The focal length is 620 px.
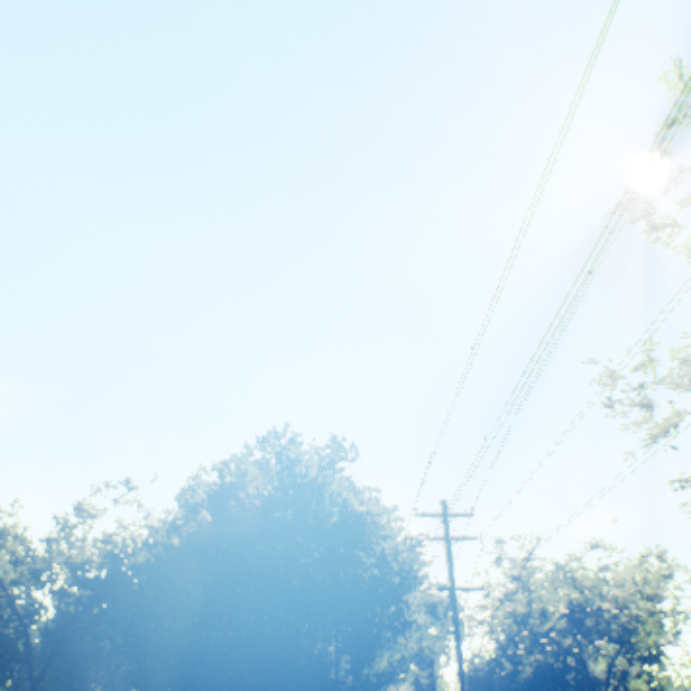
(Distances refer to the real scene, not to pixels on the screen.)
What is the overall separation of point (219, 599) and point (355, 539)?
13.8 meters

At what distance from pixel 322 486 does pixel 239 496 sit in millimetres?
11882

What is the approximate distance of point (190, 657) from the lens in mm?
41413

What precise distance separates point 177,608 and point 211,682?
7209 mm

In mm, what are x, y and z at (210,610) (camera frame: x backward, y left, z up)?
(-44721, 10516, -20737)

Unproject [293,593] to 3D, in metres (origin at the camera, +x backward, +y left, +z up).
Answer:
(-46.35, 4.23, -19.88)

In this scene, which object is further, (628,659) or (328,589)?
(628,659)

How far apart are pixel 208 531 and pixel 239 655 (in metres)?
21.9

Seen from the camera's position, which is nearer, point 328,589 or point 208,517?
point 328,589

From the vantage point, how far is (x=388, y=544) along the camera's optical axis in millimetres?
56398

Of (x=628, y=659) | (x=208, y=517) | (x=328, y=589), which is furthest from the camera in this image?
(x=208, y=517)

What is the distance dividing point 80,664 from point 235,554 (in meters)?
34.1

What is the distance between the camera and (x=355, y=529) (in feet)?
187

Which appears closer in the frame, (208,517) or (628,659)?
(628,659)

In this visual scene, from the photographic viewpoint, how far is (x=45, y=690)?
201 feet

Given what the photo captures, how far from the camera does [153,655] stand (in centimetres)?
4166

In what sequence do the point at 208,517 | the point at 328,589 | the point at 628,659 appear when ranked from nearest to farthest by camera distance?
1. the point at 328,589
2. the point at 628,659
3. the point at 208,517

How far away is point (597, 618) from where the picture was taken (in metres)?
42.8

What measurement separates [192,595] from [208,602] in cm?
309

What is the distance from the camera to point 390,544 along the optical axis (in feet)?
200

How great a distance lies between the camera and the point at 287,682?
44.5 meters

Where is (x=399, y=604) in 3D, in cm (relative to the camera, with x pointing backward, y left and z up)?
(-6485, -571, -2887)

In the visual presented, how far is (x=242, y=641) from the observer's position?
44.2 metres
